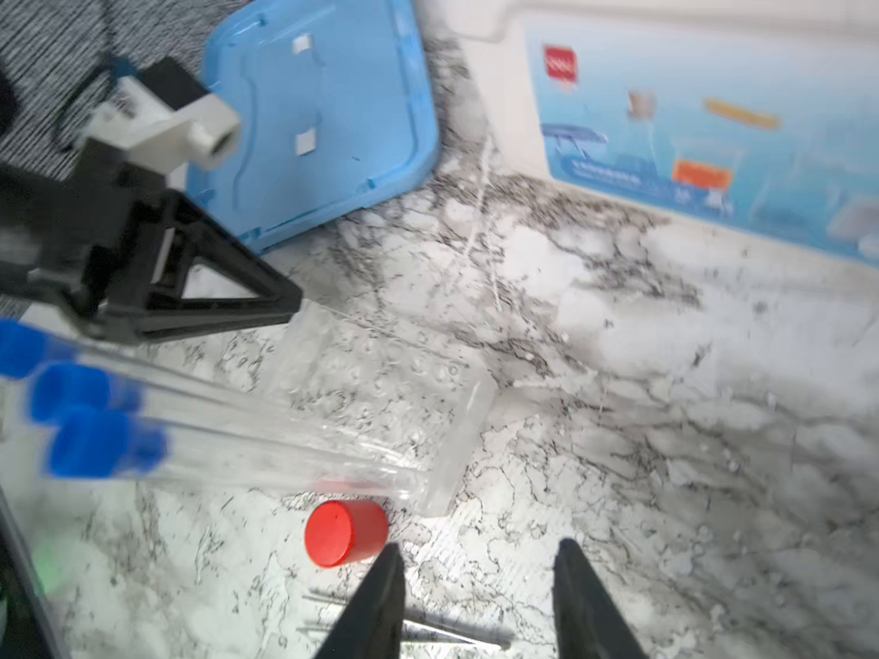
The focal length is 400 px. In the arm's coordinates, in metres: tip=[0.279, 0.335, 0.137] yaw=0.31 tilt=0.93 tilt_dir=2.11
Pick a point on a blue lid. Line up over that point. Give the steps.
Blue lid: at (8, 348)
Spot straight below the gripper: (537, 547)
Gap right in the image ≈ -0.124 m
Gap up in the image ≈ 0.052 m
Image right, in the arm's axes = (cos(yaw), sin(yaw)) = (cos(0.31), sin(0.31)) = (0.952, 0.305)
Image up, in the arm's axes = (-sin(yaw), cos(yaw)) = (-0.305, 0.952)
Move = gap right × image right + gap up × image up = -0.124 × (0.952, 0.305) + 0.052 × (-0.305, 0.952) = (-0.134, 0.012) m
Target = tip + move = (0.279, 0.335) + (-0.134, 0.012) = (0.145, 0.347) m
Length of the move = √((-0.134)² + 0.012²) = 0.135 m
Lined up before moving (within 0.02 m)? 0.135 ≥ 0.02, so no
